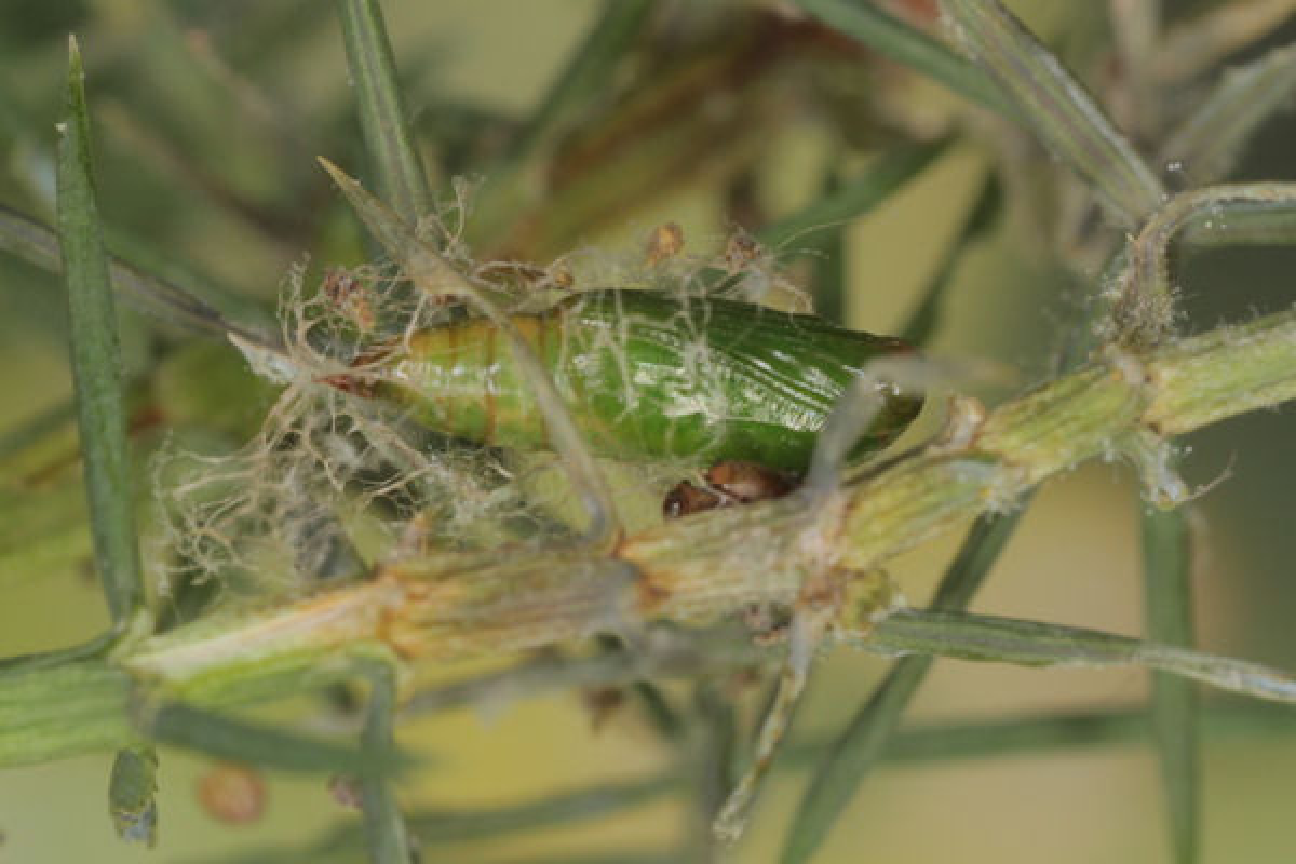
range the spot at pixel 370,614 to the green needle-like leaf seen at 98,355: 8 millimeters.
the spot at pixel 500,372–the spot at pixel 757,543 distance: 7 millimeters.
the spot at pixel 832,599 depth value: 41 millimeters.
